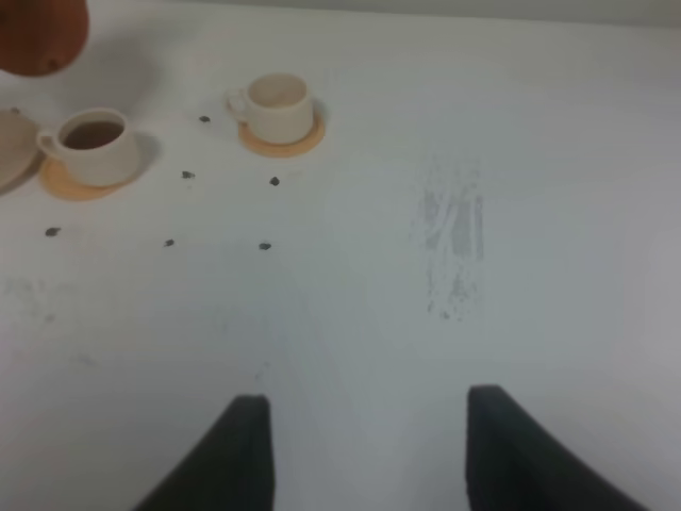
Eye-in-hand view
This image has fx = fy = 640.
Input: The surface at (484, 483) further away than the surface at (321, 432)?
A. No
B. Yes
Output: A
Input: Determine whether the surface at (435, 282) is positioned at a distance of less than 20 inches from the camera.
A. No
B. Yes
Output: B
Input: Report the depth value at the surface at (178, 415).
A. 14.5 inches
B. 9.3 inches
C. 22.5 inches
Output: A
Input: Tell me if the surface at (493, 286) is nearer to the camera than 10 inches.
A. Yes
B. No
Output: B
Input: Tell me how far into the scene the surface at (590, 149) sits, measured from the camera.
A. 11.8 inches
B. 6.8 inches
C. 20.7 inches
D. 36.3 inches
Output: C
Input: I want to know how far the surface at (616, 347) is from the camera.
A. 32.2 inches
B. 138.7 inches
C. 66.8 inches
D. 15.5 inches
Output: D
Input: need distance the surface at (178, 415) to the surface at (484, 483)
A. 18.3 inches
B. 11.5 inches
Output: B
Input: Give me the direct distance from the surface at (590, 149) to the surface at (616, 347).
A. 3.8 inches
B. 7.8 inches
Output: B
